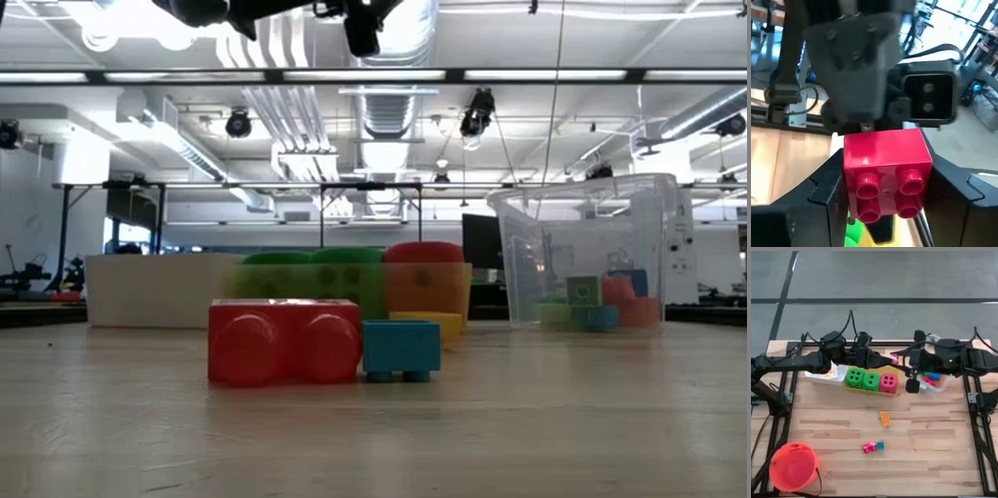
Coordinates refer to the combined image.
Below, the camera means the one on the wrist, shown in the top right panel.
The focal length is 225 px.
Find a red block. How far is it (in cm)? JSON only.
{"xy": [887, 174], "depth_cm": 8.3}
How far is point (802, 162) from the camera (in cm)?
59.4
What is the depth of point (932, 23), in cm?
434.9
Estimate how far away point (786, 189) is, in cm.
52.0
